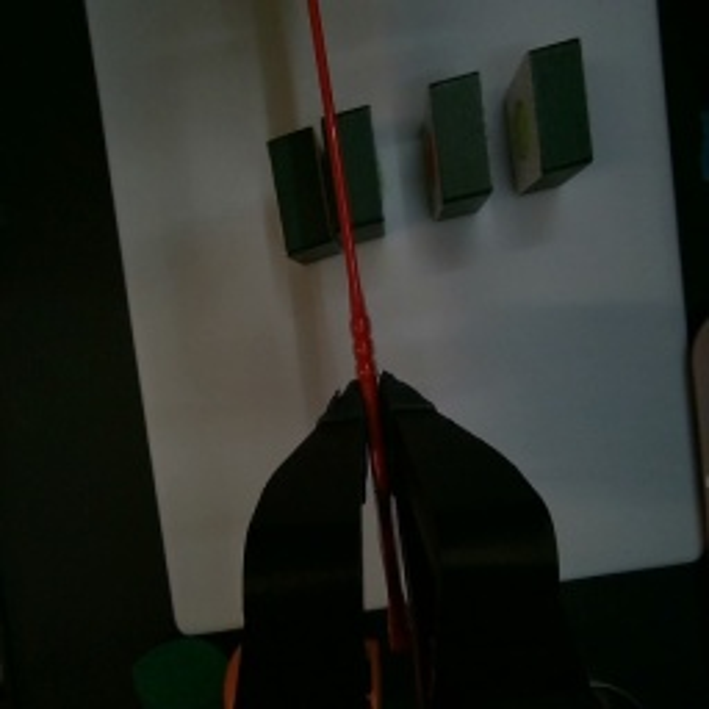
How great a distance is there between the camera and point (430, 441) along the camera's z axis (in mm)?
96

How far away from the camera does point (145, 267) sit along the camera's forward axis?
0.235 m

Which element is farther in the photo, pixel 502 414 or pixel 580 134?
pixel 502 414

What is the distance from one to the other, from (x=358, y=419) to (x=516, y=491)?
0.042m

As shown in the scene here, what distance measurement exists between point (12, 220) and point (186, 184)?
10.2 centimetres

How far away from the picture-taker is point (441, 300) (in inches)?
8.81

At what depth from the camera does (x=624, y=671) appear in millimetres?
230

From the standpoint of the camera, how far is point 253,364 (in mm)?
234

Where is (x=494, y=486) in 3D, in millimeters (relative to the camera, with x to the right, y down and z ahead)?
(25, 18, 79)

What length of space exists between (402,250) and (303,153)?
0.212 feet

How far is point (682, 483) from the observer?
22.0 cm

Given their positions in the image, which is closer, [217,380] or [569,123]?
[569,123]

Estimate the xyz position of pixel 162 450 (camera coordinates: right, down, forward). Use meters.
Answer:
(-0.110, 0.040, 0.242)

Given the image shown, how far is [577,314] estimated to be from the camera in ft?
0.718

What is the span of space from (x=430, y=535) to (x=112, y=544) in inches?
9.40

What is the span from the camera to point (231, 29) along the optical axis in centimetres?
22.3

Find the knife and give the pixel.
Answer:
[339, 195]
